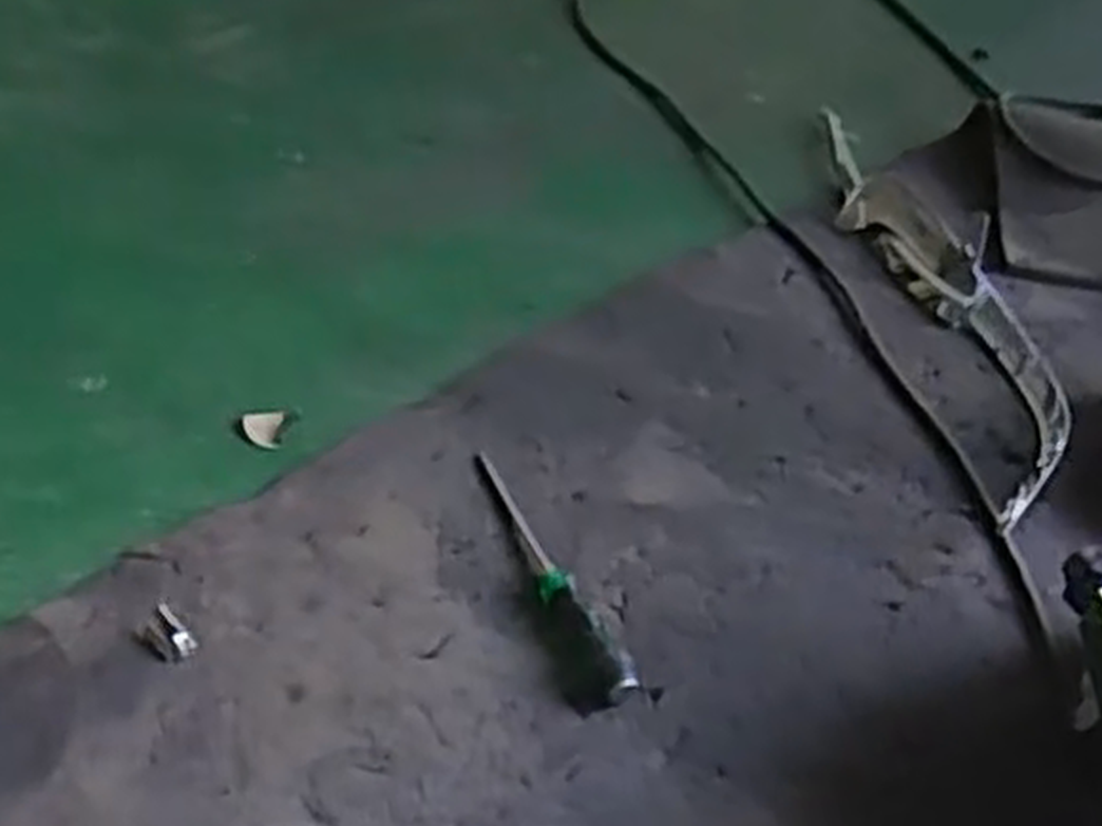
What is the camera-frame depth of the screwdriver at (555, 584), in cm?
98.9
